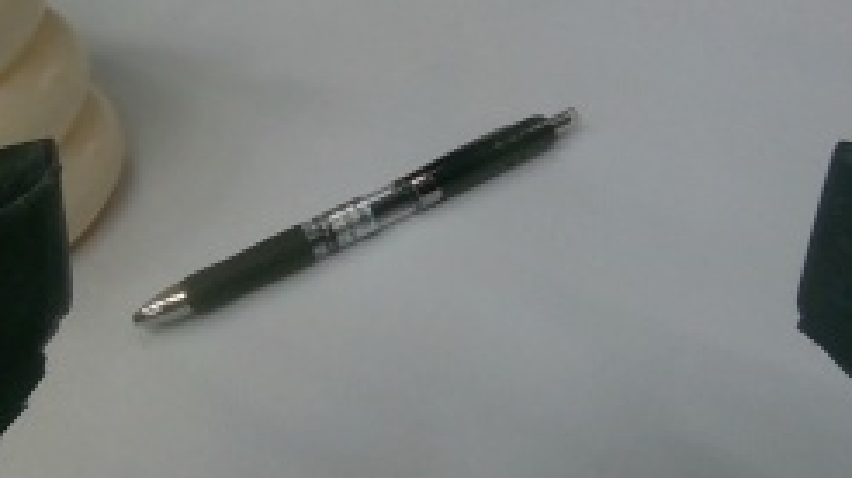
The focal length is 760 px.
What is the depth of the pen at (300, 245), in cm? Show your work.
Actual size ≈ 14.9 cm
Opposite edges: (143, 321), (577, 114)
Apparent size = √((577 - 143)² + (321 - 114)²) = 481 px
Depth = focal length · actual size / apparent size = 760 · 14.9 / 481 = 23.5 cm
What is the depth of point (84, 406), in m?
0.203
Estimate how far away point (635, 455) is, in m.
0.165
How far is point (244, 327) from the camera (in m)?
0.213
